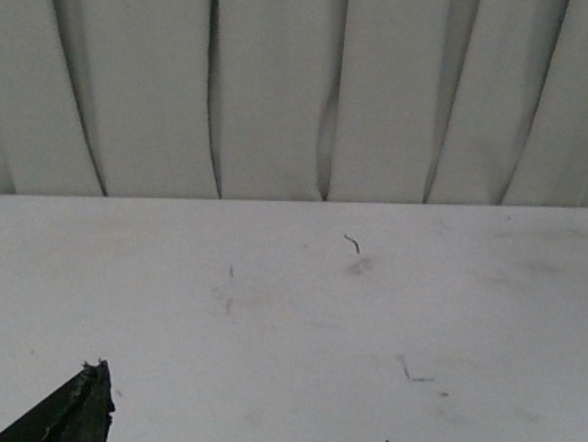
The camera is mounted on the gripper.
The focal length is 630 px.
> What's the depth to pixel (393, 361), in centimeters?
48.3 centimeters
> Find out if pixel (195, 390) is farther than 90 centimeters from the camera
no
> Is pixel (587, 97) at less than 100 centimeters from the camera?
yes
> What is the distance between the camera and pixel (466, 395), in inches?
17.8 inches
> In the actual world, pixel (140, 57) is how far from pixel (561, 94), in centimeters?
40.2 centimeters
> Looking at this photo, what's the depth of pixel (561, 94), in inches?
23.8 inches
